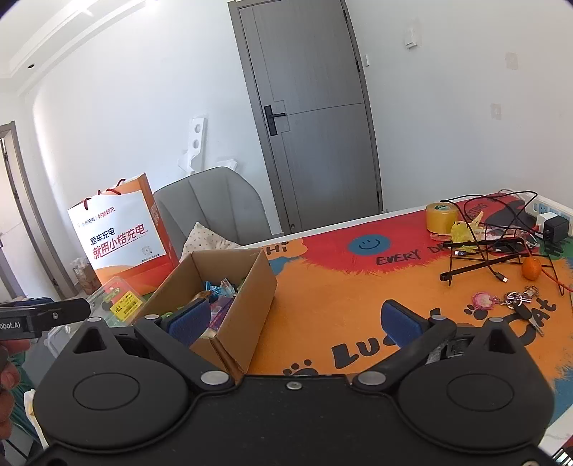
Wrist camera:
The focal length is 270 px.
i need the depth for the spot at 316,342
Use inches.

14.5 in

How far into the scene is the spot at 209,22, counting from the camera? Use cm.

146.8 cm

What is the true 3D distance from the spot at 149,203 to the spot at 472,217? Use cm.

78.7 cm

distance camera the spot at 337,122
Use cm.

190.1 cm

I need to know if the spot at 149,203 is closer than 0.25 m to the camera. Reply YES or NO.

NO

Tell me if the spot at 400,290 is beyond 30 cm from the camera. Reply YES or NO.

YES

